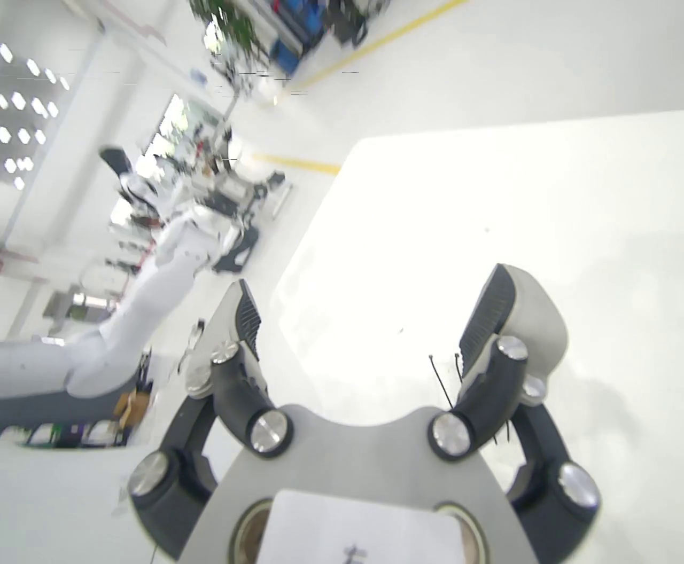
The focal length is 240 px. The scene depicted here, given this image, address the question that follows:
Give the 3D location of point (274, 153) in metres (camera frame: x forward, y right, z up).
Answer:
(3.632, -1.351, 1.700)

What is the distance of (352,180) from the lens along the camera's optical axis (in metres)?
0.68

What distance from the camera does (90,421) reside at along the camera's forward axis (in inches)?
119.74

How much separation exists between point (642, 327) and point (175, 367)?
13.967 feet

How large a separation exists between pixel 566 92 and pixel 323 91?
2.92 metres

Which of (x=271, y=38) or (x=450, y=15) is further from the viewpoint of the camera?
(x=271, y=38)

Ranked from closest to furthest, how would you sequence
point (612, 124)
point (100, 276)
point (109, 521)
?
point (109, 521), point (612, 124), point (100, 276)

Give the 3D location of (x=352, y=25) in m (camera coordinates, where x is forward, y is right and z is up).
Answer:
(2.806, -0.113, 2.804)

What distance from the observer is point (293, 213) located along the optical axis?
2.51m

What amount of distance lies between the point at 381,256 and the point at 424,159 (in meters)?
0.23

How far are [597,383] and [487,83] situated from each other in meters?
1.66

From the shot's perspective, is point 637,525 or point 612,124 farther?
point 612,124

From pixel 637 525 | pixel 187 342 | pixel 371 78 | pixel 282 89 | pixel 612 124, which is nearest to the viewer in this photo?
pixel 637 525

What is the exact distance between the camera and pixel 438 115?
5.006 feet

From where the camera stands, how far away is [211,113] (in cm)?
559.1

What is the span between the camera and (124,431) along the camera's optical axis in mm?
3253

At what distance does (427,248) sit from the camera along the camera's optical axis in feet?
1.38

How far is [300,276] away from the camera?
2.202 feet

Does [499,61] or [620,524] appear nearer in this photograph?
[620,524]

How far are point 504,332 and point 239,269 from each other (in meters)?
3.25

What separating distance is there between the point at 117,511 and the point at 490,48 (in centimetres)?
218.3

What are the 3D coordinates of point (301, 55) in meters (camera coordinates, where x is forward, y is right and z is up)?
(4.219, -1.080, 3.690)

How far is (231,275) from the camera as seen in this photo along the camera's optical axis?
124.88 inches
